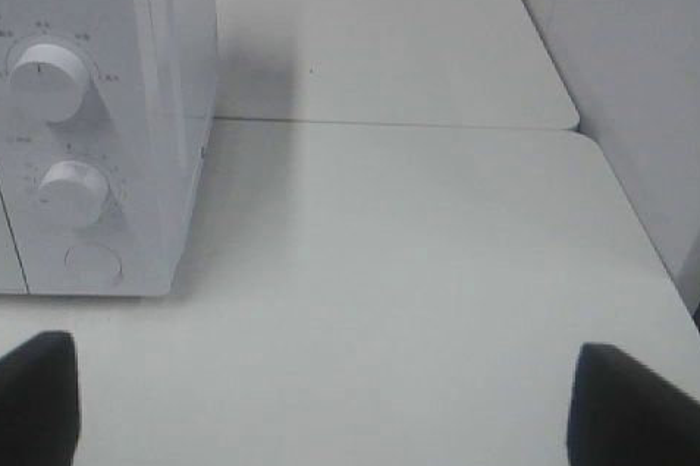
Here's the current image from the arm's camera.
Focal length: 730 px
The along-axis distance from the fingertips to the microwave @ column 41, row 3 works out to 27.7cm.
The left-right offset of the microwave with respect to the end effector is 13.8cm left.
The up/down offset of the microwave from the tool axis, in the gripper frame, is 3.2cm up.
